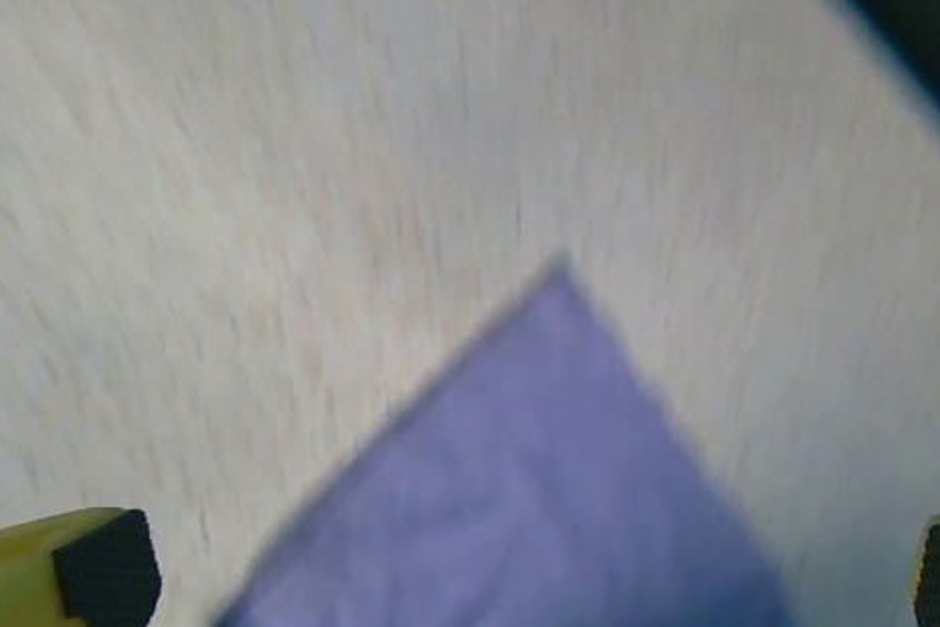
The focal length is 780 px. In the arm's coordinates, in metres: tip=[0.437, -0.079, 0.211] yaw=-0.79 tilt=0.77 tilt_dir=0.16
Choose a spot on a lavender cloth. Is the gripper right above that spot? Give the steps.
Lavender cloth: pixel (523, 572)
Spot straight below the gripper: (249, 430)
Error right in the image ≈ 0.107 m
Error up in the image ≈ -0.058 m
Image right, in the arm's axes = (cos(yaw), sin(yaw)) = (cos(-0.79), sin(-0.79)) = (0.704, -0.710)
Image up, in the arm's axes = (-sin(yaw), cos(yaw)) = (0.710, 0.704)
Move = error right × image right + error up × image up = 0.107 × (0.704, -0.710) + (-0.058) × (0.710, 0.704) = (0.034, -0.117) m
Goal = tip + move = (0.437, -0.079) + (0.034, -0.117) = (0.471, -0.196) m
Distance to move = √(0.034² + (-0.117)²) = 0.122 m
Lined up (within 0.02 m)? 0.122 ≥ 0.02, so no
